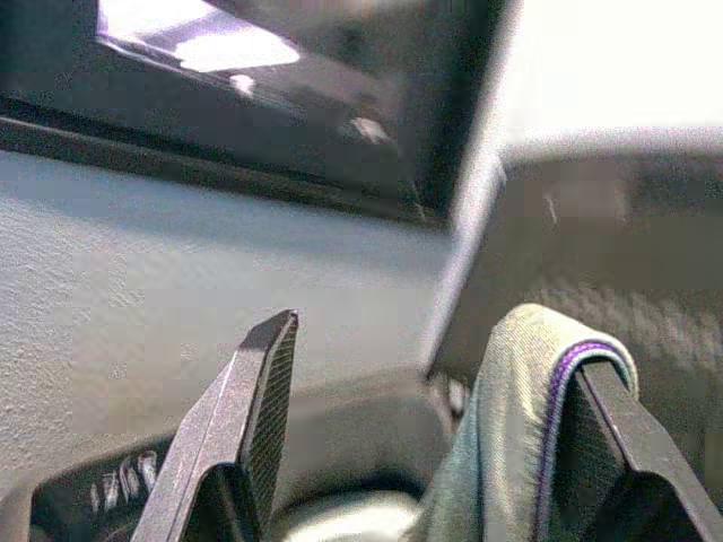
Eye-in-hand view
Work out whether the grey-green purple-edged cloth at <514, 440> or the spot at pixel <38, 459> is the more distant one. Return JSON. -> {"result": "spot at pixel <38, 459>"}
From the camera, how far is the spot at pixel <501, 393>? Use centimeters. Return JSON. -> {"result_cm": 9.4}
The spot at pixel <139, 199>: more than 97 centimeters from the lens or not? Return JSON. -> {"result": false}
closer to camera: the spot at pixel <628, 151> or the spot at pixel <636, 452>? Return JSON. -> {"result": "spot at pixel <636, 452>"}
